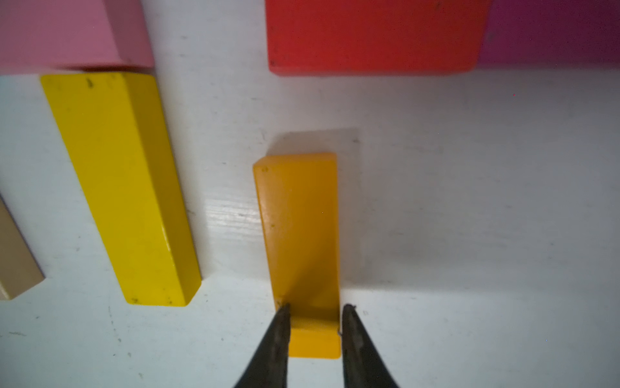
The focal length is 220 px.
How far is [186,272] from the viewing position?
9.8 centimetres

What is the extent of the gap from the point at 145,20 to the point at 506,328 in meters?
0.198

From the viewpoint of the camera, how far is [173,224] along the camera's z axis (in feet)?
0.291

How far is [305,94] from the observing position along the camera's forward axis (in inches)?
3.07

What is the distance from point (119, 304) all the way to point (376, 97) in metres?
0.160

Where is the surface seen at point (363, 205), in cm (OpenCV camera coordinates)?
(2.3, 0.5, 9.2)

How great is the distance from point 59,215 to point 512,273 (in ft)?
0.696

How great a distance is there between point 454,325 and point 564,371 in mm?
72

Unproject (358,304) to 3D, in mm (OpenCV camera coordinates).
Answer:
(25, 53, 111)

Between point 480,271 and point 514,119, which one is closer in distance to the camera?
point 514,119

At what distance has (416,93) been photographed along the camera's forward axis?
77 mm

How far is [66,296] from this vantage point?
11.9 cm

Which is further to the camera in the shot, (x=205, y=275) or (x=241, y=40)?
(x=205, y=275)

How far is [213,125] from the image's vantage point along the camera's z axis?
0.272 ft

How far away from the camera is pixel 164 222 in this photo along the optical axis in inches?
3.33

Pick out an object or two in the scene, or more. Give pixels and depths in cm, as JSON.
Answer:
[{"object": "amber block", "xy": [298, 229], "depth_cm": 7.8}, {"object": "red block", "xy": [372, 33], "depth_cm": 5.9}, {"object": "magenta block", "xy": [550, 30], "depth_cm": 5.7}]

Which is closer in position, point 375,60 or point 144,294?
point 375,60

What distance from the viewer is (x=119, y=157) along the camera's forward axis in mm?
75
